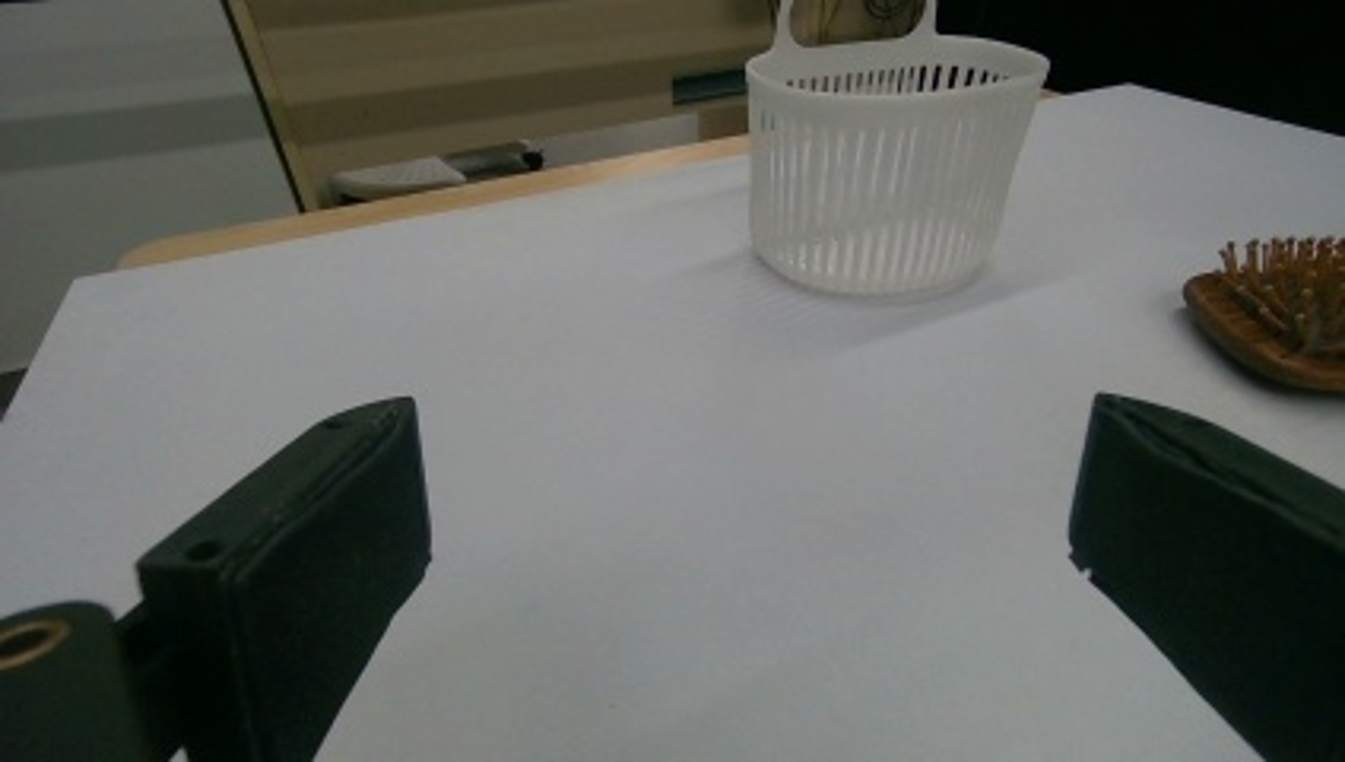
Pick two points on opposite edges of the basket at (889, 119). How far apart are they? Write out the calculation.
Real size: about 11.7 cm
Edge pixels: (753, 147), (1019, 147)
Size in pixels = 1019 - 753 = 266 px
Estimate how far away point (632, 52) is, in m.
1.449
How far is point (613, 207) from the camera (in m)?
0.422
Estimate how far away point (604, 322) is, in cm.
31.6
